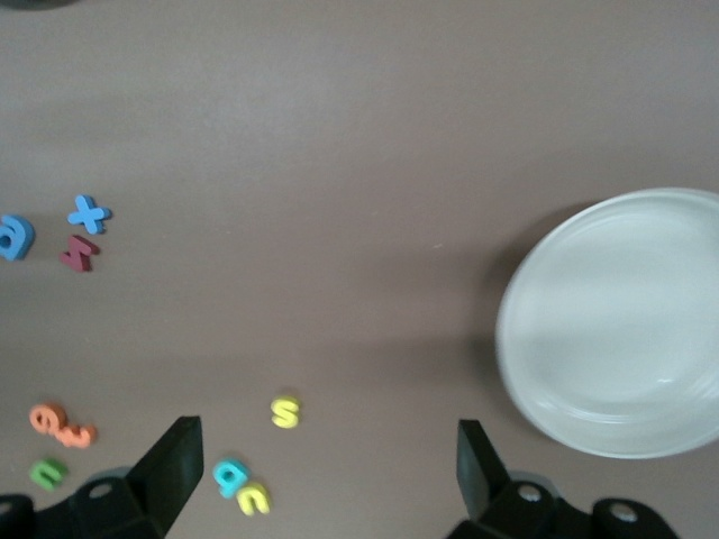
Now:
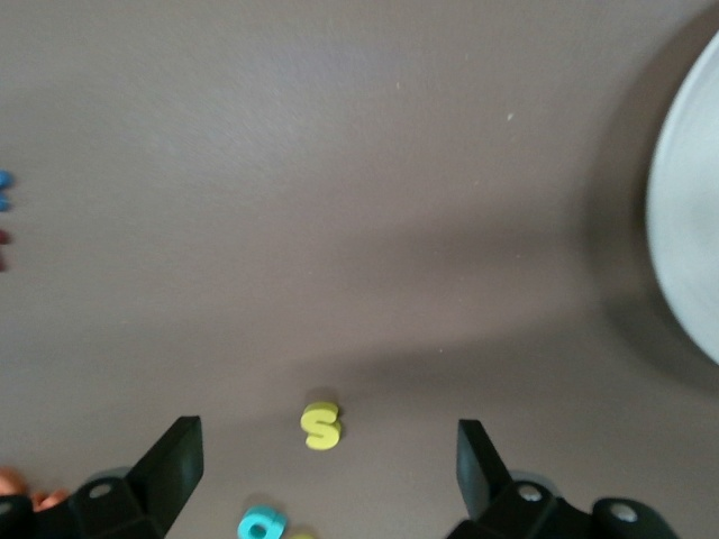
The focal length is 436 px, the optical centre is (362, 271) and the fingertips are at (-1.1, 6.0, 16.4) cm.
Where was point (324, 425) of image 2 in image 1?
[288, 412]
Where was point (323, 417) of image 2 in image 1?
[288, 407]
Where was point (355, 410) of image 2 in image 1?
[313, 404]
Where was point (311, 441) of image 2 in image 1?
[277, 421]
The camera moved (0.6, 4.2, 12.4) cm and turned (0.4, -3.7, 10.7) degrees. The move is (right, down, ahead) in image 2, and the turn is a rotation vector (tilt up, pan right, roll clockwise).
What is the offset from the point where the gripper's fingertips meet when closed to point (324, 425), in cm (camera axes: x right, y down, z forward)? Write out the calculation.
Match in image 1: (288, 412)
Lens distortion: small
Without the rotation = (288, 412) rotated by (-0.4, 3.7, -10.7) degrees = (344, 423)
Disparity in x = 344 − 324 = 20 px
Pixels from centre = 344 − 362 = -18 px
Depth = (focal length × move right − pixels from centre × move ahead) / disparity = (436 × 0.6 − (-18) × 12.4) / 20 = (261.6 − (-223.2)) / 20 = 484.8 / 20 = 24.2 cm
Right of the camera = (x − centre x) × depth / focal length = (324 − 362) × 24.2 / 436 = -2.1 cm
Down from the camera = (y − centre y) × depth / focal length = (425 − 271) × 24.2 / 436 = 8.5 cm
Offset = (right, down, depth) − fingertips = (-2.1, 8.5, 24.2) − (-1.1, 6.0, 16.4) = (-1.0, 2.5, 7.8) cm
Would the fingertips close on that exact spot? no
